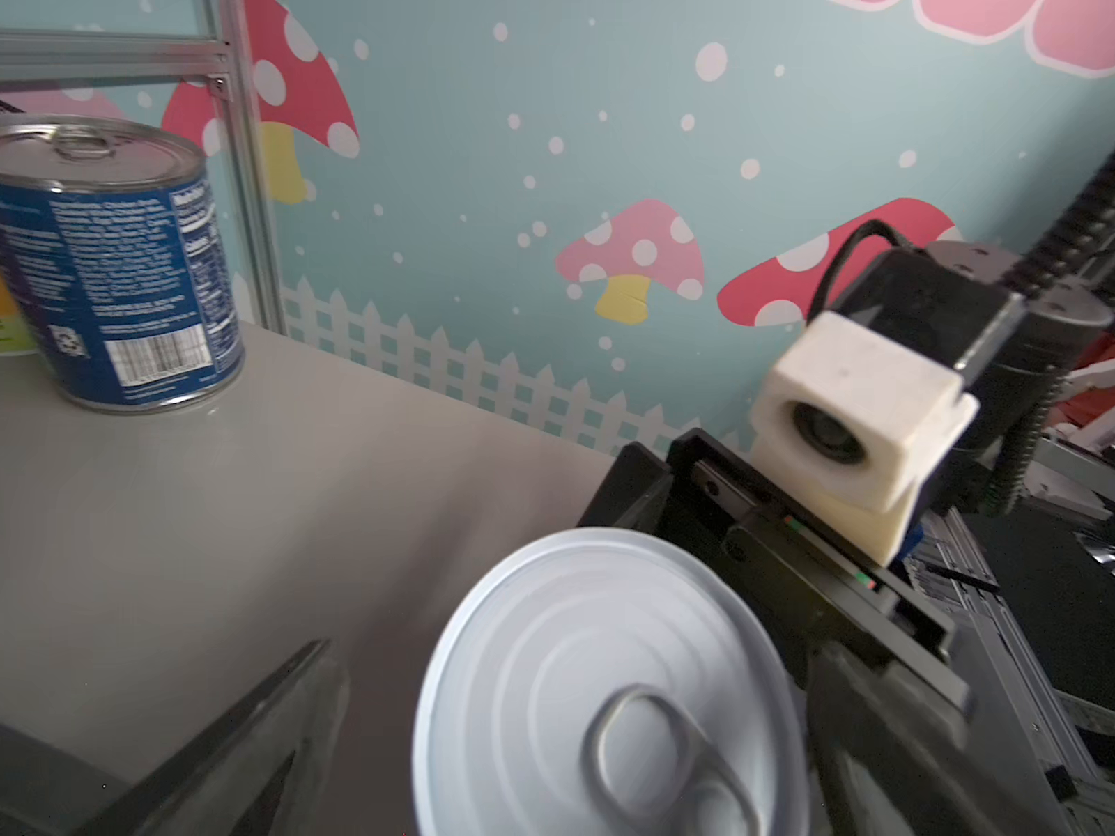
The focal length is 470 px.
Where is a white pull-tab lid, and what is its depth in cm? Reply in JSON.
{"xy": [609, 688], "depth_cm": 9.8}
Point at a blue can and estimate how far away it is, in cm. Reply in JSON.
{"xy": [102, 276], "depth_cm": 20.2}
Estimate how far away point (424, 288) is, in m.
0.71
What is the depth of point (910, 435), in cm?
8.6
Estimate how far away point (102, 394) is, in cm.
23.2
